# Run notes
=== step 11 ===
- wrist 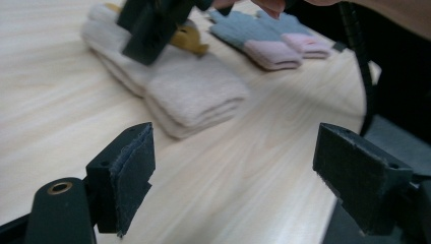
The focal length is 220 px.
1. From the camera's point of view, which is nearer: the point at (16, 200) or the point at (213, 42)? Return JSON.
{"result": "point at (16, 200)"}
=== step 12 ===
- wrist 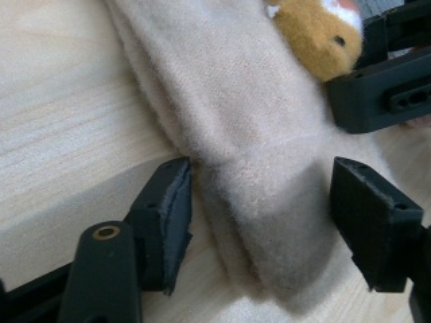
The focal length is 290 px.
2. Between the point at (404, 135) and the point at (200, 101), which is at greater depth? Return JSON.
{"result": "point at (404, 135)"}
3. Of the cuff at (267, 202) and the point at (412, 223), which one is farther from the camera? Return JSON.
{"result": "cuff at (267, 202)"}
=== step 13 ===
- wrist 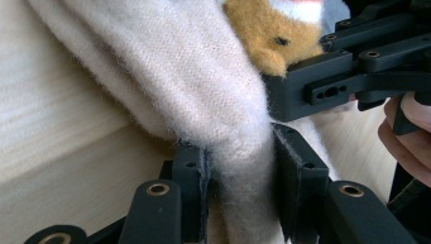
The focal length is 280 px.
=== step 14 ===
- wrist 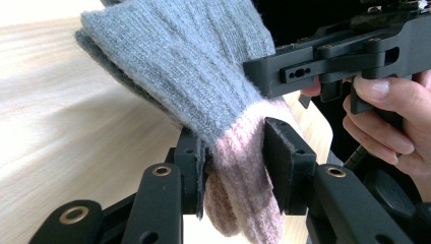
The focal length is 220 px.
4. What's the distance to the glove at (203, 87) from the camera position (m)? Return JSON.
{"result_m": 0.11}
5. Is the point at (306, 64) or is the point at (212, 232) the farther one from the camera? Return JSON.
{"result": "point at (212, 232)"}
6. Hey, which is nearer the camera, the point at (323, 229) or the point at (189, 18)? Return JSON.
{"result": "point at (323, 229)"}
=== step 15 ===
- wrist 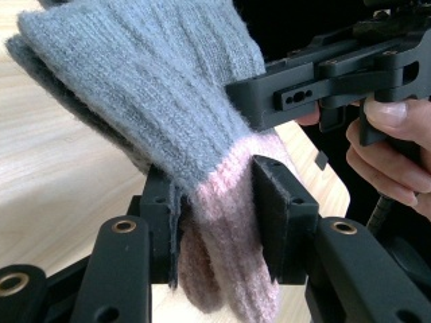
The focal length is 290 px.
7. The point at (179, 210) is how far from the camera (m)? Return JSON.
{"result_m": 0.08}
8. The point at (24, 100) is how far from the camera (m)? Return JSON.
{"result_m": 0.22}
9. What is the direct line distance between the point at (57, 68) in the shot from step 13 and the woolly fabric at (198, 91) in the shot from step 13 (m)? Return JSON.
{"result_m": 0.06}
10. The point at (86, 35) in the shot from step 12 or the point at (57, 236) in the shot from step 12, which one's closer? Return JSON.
{"result": "point at (57, 236) in the shot from step 12"}
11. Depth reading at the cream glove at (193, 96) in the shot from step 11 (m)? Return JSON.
{"result_m": 0.18}
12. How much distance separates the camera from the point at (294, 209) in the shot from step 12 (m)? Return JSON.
{"result_m": 0.11}
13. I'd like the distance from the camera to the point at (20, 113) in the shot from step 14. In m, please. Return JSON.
{"result_m": 0.14}
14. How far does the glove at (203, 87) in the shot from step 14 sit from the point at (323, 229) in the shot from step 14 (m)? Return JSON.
{"result_m": 0.07}
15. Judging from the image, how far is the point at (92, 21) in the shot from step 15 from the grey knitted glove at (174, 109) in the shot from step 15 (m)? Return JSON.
{"result_m": 0.04}
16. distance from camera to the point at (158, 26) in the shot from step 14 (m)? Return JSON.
{"result_m": 0.11}
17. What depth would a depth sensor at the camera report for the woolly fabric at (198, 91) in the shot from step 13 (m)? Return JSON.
{"result_m": 0.08}
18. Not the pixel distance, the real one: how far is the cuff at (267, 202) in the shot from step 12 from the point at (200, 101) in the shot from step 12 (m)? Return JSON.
{"result_m": 0.04}
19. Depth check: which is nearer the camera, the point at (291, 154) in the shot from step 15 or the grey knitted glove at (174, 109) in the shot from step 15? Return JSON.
{"result": "grey knitted glove at (174, 109) in the shot from step 15"}
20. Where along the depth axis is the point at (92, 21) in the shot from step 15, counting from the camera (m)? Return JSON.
{"result_m": 0.10}
